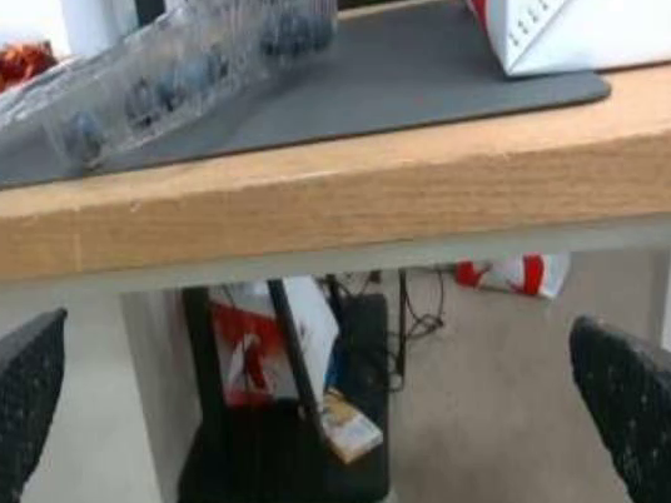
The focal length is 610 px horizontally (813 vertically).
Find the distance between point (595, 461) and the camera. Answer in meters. 1.296
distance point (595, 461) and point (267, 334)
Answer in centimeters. 70.3
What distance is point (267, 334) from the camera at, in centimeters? 129.7
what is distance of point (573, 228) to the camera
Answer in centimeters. 22.0
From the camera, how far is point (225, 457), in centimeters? 127.8
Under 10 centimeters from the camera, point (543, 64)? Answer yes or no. no
